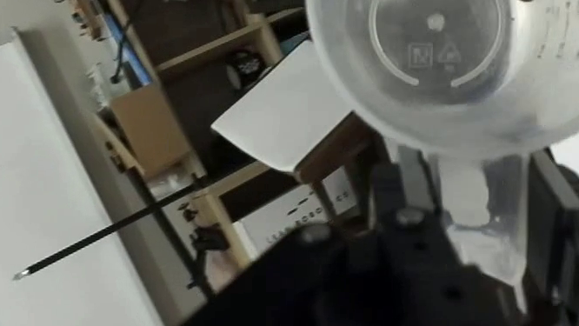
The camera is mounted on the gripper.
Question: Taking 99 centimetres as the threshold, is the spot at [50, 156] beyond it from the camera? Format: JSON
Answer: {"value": true}

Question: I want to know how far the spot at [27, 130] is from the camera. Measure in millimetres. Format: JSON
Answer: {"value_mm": 2309}

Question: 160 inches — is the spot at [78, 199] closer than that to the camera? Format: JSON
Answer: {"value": true}

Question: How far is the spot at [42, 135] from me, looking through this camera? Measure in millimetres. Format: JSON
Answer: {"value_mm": 2321}

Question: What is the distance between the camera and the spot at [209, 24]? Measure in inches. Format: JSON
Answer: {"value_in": 81.0}

